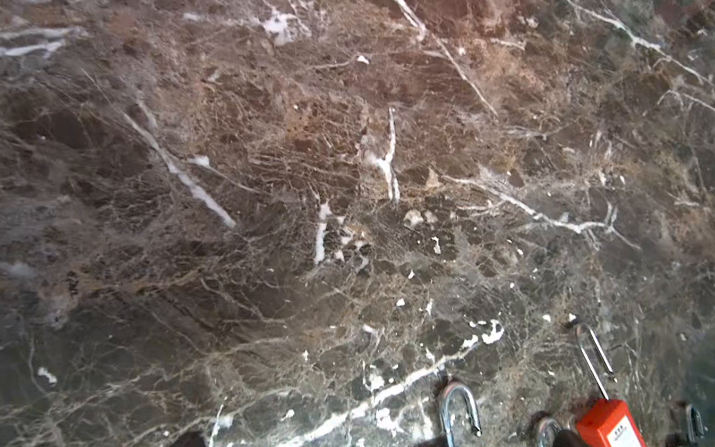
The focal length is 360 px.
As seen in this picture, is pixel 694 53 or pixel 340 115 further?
pixel 694 53

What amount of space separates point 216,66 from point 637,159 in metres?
0.419

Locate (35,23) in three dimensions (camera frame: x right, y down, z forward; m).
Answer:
(-0.178, -0.103, 0.213)

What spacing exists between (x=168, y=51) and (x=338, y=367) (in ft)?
0.692

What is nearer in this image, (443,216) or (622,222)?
(443,216)

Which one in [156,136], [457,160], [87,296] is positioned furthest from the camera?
[457,160]

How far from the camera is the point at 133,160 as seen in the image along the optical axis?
21.0 centimetres

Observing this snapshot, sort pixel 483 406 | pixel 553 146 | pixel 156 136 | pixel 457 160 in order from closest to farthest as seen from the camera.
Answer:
pixel 156 136, pixel 483 406, pixel 457 160, pixel 553 146

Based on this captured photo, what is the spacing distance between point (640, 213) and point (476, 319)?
0.239m

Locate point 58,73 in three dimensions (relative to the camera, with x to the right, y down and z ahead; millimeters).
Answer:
(-164, -77, 210)

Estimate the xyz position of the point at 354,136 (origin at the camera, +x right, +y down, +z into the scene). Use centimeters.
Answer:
(-0.2, -5.8, 26.4)

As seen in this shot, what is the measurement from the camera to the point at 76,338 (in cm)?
18.0

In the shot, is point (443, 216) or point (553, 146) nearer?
point (443, 216)

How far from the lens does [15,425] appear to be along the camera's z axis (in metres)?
0.164

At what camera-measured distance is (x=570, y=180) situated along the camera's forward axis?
33.2 cm

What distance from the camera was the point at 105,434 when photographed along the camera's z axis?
0.567ft

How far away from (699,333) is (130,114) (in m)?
0.521

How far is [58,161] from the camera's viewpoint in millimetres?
198

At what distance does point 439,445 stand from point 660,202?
1.144ft

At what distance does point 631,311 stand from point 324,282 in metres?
0.293

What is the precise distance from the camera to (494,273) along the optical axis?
275mm

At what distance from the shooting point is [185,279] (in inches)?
7.99

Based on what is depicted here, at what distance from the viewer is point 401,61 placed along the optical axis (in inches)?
11.69
